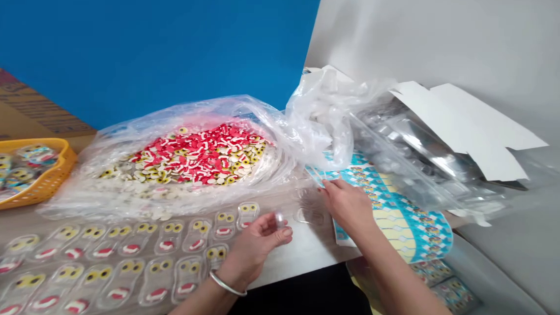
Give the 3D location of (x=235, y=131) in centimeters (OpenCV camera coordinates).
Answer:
(-13.5, -10.6, 45.3)

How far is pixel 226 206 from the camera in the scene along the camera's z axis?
1.230ft

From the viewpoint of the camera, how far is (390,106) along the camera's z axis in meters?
0.547

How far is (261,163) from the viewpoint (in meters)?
0.430

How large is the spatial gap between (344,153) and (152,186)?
0.572 metres

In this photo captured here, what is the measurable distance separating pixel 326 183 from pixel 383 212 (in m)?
0.211

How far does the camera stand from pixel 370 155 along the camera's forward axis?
522 millimetres

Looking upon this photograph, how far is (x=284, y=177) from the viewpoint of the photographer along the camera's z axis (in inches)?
15.33

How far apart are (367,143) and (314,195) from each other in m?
0.286

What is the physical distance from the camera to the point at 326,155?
1.761 ft

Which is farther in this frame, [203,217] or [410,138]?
[410,138]

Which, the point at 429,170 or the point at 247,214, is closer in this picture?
the point at 247,214

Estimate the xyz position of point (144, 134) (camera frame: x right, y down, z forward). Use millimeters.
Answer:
(-324, -72, 347)

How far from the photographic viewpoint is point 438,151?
17.56 inches

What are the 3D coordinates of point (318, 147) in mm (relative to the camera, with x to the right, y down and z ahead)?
(86, -30, 353)

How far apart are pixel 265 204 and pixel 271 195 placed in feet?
0.106

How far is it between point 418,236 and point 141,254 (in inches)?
24.27

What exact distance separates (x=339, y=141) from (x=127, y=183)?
0.633m

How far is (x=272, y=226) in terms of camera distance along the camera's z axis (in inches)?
13.57

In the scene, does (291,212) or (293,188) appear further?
(293,188)

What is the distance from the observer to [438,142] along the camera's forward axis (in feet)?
1.475
